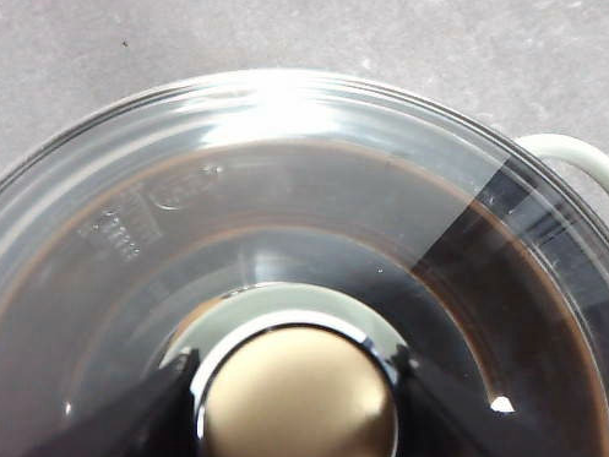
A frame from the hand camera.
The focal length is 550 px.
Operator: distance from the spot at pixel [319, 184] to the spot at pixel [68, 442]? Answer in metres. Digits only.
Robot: 0.117
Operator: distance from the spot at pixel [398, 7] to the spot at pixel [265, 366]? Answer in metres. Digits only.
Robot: 0.342
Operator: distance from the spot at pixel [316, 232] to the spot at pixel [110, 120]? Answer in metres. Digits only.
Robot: 0.075
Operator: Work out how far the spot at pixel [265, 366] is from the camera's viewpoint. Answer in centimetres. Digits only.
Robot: 10.9
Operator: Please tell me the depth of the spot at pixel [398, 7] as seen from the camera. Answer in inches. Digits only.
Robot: 15.4
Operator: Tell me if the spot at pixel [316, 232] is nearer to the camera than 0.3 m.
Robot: yes
